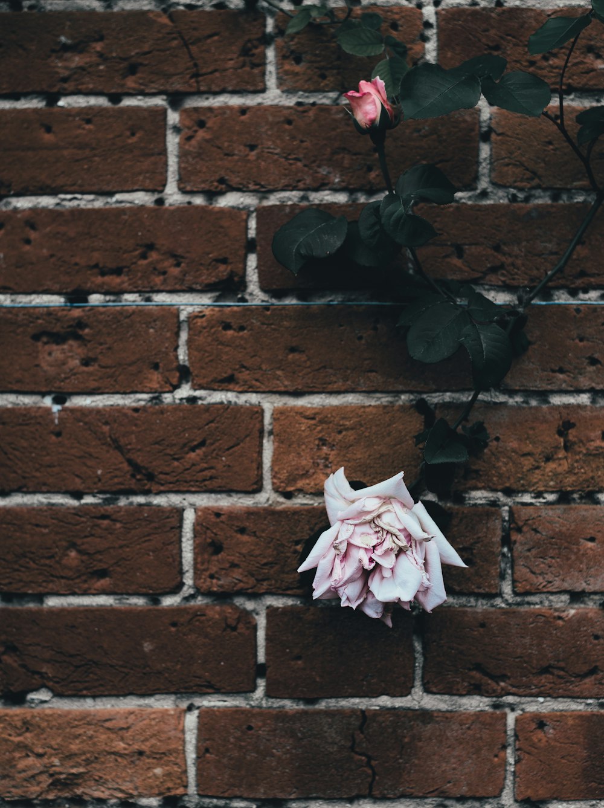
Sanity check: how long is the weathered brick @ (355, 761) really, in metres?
0.216
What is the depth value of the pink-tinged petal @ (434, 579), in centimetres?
57.6
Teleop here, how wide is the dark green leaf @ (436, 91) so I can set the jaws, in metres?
0.032
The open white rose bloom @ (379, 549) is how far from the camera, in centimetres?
57.5
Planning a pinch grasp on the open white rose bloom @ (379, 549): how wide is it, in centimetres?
10.6
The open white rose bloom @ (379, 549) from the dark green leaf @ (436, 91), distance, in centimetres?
29.4
